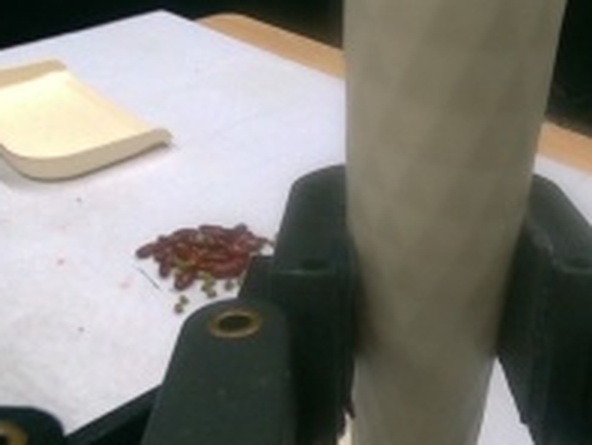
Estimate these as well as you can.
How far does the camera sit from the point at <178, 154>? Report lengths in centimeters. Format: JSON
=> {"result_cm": 48.5}
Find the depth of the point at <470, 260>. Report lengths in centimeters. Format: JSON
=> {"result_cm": 8.0}
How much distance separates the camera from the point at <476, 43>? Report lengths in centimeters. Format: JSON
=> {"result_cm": 6.4}
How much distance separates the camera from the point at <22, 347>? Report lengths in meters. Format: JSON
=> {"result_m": 0.329}
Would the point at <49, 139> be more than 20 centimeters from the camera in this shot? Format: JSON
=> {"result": true}
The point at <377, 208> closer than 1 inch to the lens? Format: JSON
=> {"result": false}
